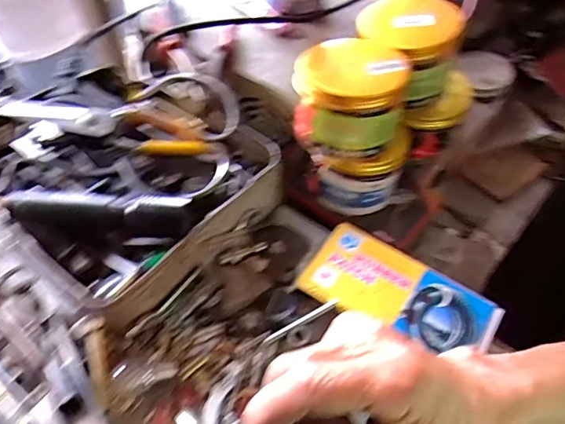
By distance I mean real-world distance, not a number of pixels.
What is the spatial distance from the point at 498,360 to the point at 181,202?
23.8 centimetres

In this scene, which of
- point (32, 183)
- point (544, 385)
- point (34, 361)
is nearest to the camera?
point (544, 385)

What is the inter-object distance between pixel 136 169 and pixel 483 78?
46.2 centimetres

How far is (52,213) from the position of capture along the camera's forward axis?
353 millimetres

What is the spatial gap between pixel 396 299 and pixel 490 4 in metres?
0.472

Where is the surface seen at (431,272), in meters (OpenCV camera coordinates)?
(0.117, 0.048, 0.375)

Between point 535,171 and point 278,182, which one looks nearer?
point 278,182

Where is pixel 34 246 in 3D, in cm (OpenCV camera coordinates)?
(-20.7, 2.9, 38.5)

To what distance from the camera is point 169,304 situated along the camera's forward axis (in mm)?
367

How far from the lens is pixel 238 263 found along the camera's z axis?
1.260 ft

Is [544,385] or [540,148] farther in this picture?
[540,148]

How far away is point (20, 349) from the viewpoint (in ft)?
1.141

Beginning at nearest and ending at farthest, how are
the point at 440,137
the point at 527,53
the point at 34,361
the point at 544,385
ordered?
the point at 544,385
the point at 34,361
the point at 440,137
the point at 527,53

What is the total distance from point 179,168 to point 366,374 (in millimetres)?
269

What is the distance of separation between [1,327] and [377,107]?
333 millimetres

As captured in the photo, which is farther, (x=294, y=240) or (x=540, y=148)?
(x=540, y=148)

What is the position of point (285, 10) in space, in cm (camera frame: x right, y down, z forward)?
(0.3, -21.3, 49.6)

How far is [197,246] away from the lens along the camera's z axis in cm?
37.4

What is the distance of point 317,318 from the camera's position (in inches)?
13.91

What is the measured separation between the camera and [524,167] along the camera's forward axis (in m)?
0.608

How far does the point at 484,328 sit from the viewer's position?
1.146 feet

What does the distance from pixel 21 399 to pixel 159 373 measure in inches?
3.84

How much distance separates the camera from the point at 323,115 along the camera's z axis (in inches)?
14.07
